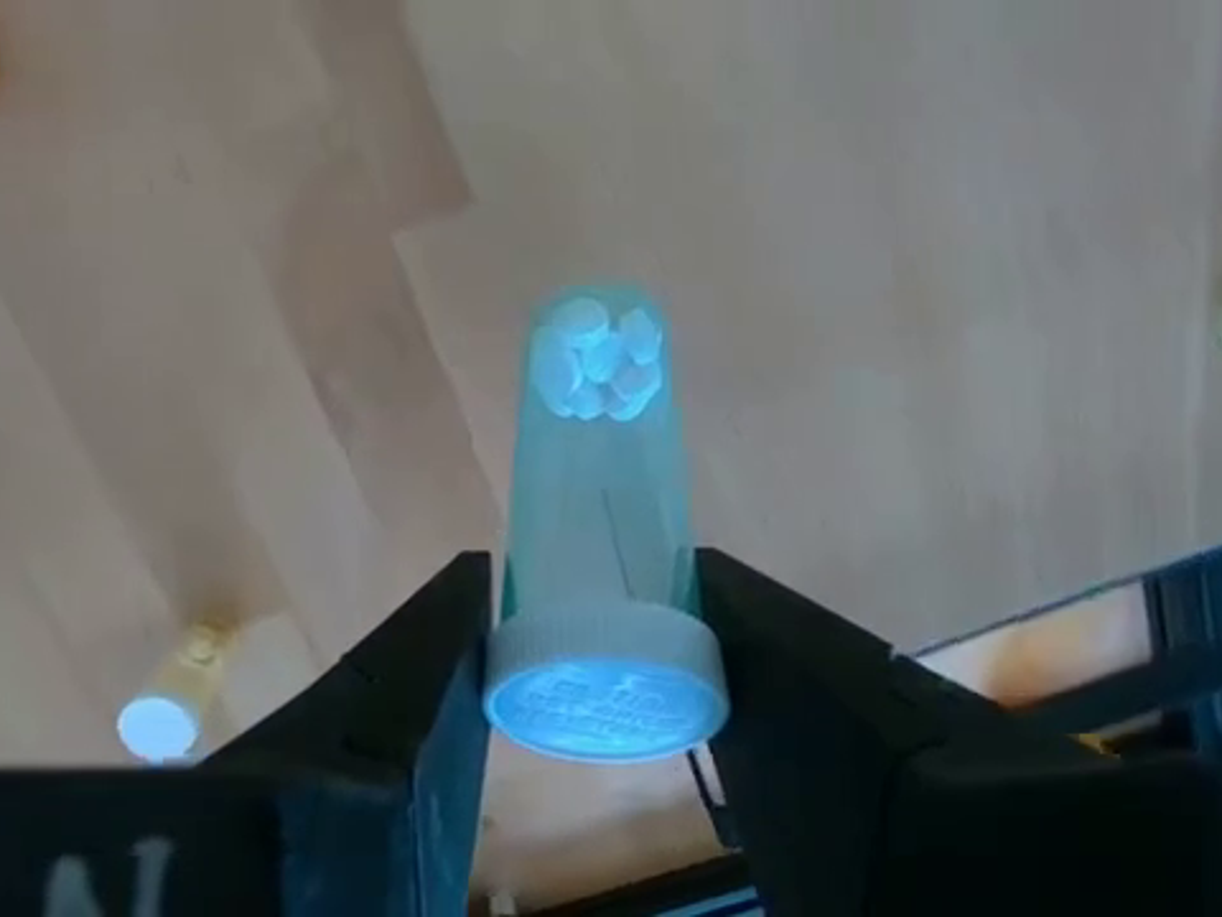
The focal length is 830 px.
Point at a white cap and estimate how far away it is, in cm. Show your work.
Location: (156, 717)
Edges: (118, 729), (197, 729)
Span in pixels = 197 − 118 = 79 px
True span ≈ 2.7 cm
Depth = focal length × true span ÷ span in pixels = 830 × 2.7 ÷ 79 = 28.4 cm
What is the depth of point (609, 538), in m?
0.097
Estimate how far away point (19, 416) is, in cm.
31.2
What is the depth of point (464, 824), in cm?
8.2
